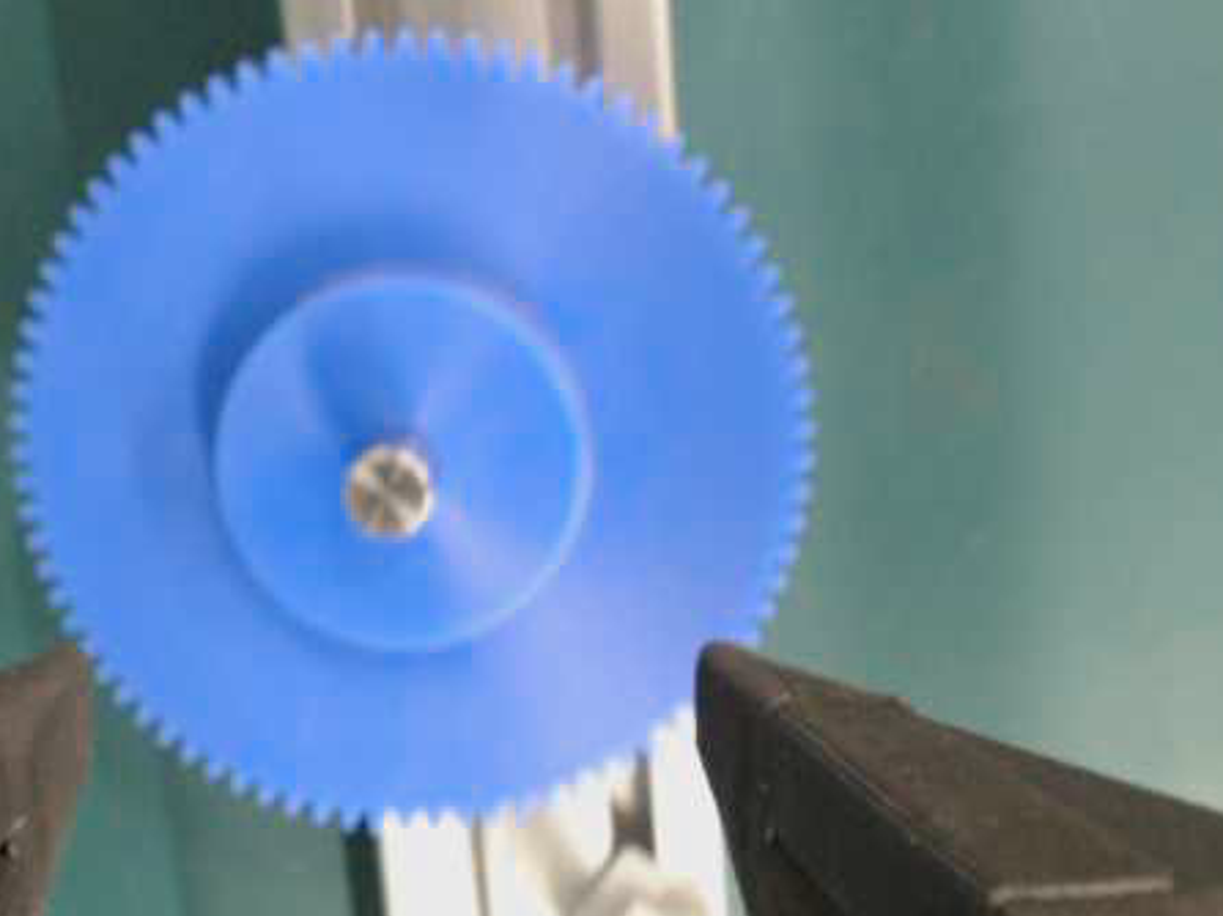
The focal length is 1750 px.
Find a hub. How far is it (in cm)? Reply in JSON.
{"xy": [393, 489], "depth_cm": 24.2}
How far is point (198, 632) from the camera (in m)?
0.28
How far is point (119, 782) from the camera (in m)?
0.34
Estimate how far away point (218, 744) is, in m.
0.28
